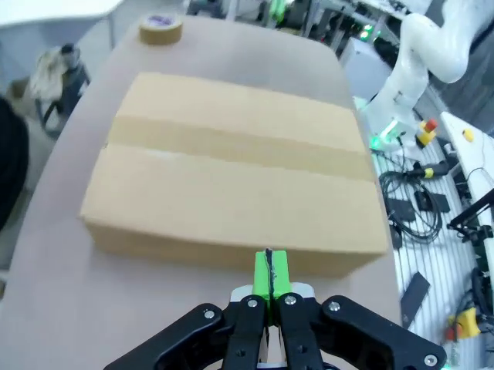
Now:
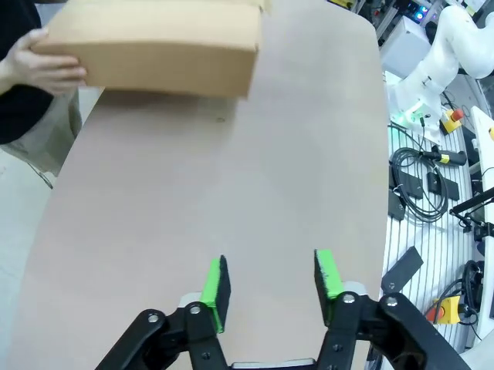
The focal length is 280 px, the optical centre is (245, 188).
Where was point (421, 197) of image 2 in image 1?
[414, 219]
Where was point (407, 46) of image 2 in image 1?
[360, 67]
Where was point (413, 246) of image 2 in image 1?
[416, 271]
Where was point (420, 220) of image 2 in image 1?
[418, 243]
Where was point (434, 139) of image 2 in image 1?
[413, 156]
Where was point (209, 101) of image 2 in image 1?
hidden
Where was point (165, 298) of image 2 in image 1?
out of view
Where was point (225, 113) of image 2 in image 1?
hidden
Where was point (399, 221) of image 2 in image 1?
[398, 250]
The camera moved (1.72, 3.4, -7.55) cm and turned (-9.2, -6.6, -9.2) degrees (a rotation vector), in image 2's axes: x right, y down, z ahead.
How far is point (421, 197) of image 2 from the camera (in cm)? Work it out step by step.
Match in image 1: (414, 219)
Lens distortion: too large to triangulate
Estimated depth ≈ 70.1 cm
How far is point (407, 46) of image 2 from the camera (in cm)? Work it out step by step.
Match in image 1: (360, 67)
Lens distortion: too large to triangulate
Estimated depth ≈ 171.0 cm
